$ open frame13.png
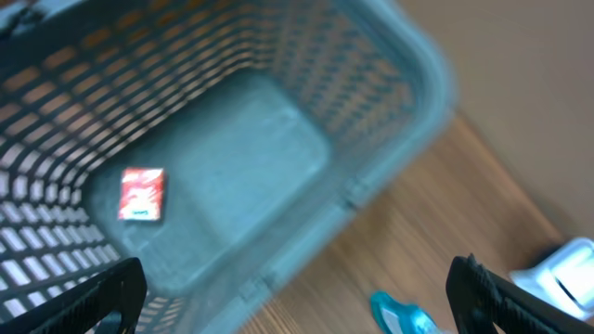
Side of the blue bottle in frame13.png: right.
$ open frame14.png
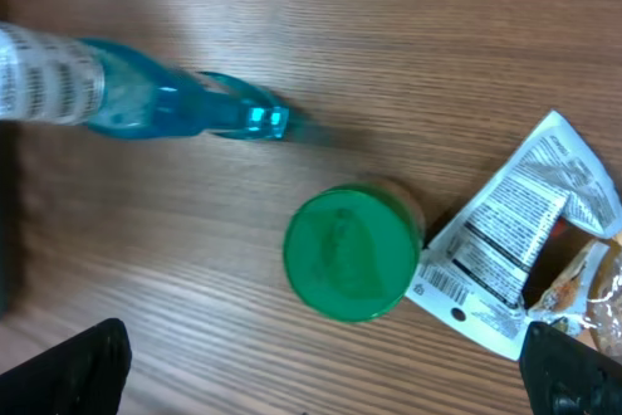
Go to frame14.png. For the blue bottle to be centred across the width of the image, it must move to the right.
